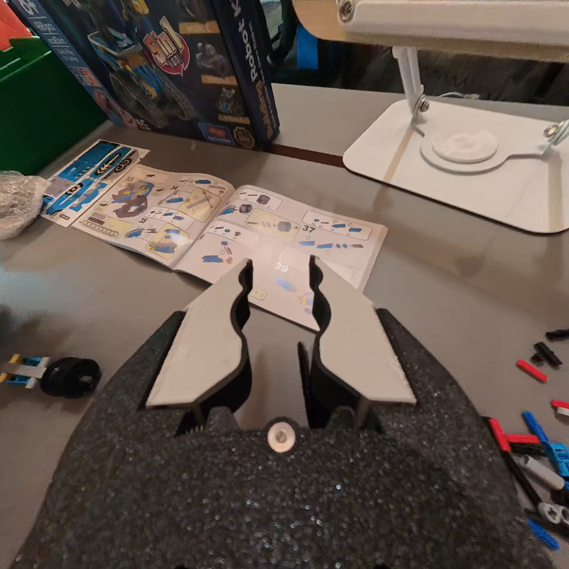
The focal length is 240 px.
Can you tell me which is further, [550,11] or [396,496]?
[550,11]

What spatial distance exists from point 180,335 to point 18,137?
1.694 feet

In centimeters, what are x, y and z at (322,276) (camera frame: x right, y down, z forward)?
(1.8, -0.4, 11.4)

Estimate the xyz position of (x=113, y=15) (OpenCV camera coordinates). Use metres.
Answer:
(-0.179, -0.282, 0.250)

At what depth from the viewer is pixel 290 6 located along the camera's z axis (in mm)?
1689

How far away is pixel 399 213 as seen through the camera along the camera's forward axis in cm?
24.5

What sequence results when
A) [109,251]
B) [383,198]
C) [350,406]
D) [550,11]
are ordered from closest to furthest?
1. [350,406]
2. [550,11]
3. [383,198]
4. [109,251]

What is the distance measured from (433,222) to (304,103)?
0.951 ft

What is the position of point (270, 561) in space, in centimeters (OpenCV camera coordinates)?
(-0.2, 4.3, 3.7)

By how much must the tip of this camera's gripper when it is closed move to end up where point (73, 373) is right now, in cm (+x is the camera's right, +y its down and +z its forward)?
(-16.5, 8.5, 3.5)

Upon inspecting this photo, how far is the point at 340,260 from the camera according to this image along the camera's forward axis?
0.225 m

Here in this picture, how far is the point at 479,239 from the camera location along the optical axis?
216mm

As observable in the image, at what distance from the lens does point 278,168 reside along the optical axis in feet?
1.014

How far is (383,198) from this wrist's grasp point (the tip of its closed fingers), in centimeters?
16.9

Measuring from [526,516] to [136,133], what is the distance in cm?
61.3

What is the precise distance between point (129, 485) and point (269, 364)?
0.492ft

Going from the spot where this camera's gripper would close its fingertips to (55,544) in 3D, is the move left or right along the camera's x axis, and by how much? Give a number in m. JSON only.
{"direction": "left", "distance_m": 0.038}

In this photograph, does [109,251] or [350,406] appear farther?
[109,251]

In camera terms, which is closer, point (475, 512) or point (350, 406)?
point (475, 512)

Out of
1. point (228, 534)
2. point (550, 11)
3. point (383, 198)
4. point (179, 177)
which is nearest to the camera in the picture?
point (228, 534)

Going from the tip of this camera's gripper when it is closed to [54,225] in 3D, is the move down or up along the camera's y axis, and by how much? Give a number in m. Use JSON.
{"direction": "up", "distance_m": 0.065}

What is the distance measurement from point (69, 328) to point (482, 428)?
317 millimetres

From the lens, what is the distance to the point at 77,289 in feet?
0.854

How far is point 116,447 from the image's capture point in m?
0.053

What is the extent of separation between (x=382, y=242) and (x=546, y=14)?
149 mm

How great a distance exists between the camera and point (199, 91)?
0.938 ft

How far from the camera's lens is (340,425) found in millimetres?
57
